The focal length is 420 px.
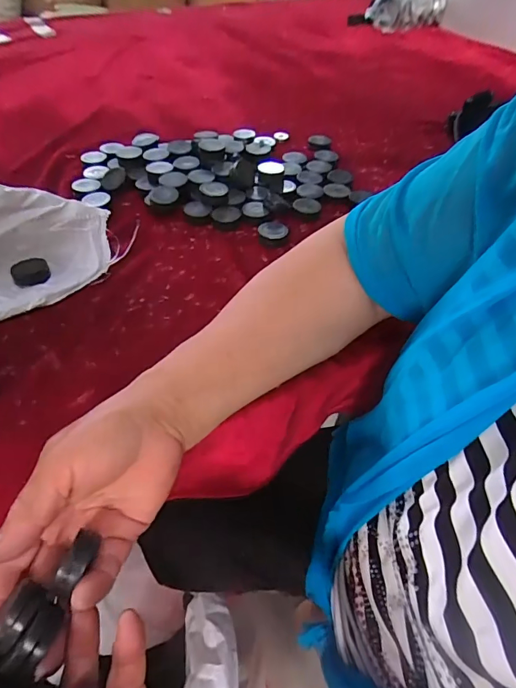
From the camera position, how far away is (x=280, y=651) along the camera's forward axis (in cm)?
82.6

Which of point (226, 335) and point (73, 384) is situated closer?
point (226, 335)

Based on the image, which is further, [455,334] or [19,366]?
[19,366]

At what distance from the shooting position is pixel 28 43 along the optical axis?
85.1 centimetres

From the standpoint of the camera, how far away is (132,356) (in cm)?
36.2

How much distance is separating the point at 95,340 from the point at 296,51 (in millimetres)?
856

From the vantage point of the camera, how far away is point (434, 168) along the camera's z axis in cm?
26.6

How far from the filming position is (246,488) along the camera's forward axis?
0.372 metres

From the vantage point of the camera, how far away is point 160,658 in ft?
2.192

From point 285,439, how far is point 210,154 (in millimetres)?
367

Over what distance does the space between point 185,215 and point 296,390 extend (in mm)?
258

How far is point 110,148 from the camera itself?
567mm

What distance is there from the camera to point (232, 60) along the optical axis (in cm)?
84.8

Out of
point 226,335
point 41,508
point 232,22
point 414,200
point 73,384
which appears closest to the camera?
point 41,508

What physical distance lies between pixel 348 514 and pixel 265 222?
310 millimetres

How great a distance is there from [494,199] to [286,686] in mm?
921

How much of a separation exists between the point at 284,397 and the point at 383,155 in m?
0.436

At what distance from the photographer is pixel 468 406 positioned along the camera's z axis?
0.218 metres

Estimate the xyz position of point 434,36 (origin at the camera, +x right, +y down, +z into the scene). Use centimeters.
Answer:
(39.9, -69.4, 95.8)

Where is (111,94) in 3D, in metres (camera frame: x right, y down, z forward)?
(-0.273, -0.465, 0.791)

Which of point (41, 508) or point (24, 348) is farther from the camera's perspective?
point (24, 348)

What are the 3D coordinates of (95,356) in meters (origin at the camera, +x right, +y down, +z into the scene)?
(-0.137, 0.010, 0.359)

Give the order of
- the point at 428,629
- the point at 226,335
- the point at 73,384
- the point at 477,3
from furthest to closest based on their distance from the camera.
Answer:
the point at 477,3, the point at 73,384, the point at 226,335, the point at 428,629
